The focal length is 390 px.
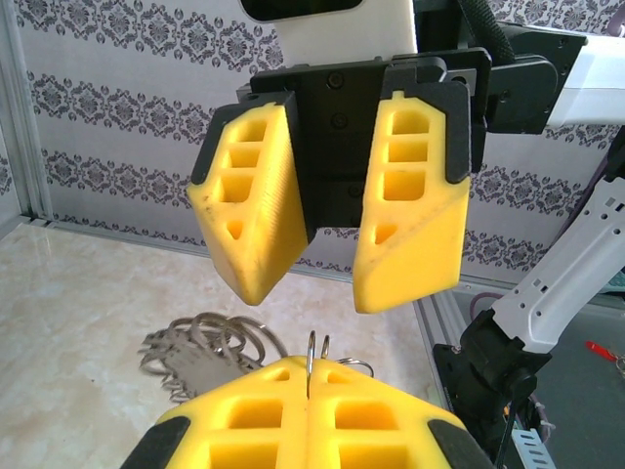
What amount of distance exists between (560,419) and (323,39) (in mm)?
623

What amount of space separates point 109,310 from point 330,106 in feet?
1.700

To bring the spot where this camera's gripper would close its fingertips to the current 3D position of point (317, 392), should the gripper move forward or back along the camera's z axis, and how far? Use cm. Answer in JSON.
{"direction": "back", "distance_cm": 2.0}

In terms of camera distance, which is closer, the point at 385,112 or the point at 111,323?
the point at 385,112

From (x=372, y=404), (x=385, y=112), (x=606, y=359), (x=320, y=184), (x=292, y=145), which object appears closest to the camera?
(x=372, y=404)

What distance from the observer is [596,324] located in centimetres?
73.9

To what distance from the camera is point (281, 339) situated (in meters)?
0.562

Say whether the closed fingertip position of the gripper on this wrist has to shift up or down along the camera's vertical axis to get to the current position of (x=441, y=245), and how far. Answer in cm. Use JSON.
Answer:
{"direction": "up", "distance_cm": 3.2}

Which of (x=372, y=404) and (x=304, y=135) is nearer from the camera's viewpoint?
(x=372, y=404)

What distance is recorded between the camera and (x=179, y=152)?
685 mm

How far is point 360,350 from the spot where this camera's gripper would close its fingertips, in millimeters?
506

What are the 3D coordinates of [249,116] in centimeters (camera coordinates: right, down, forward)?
(-1.9, -4.0, 12.7)

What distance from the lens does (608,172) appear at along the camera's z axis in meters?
0.369

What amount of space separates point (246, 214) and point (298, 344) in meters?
0.484

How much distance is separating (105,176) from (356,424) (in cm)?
76.1

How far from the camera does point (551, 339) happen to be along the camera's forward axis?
0.417m

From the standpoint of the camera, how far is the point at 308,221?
157 mm

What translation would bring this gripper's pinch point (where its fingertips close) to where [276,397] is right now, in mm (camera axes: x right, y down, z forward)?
(-6, -4, -22)

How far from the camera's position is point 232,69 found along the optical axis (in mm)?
608

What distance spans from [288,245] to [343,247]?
64.8 centimetres

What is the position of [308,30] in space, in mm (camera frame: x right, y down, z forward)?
(1, -75, 138)

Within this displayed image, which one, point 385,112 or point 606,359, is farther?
point 606,359

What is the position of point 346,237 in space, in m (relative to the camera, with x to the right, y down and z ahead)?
(0.080, 0.000, 0.762)

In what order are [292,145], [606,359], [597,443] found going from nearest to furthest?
[292,145]
[597,443]
[606,359]

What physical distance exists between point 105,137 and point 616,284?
1.095m

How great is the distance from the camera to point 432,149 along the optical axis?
0.333ft

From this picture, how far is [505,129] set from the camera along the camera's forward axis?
223mm
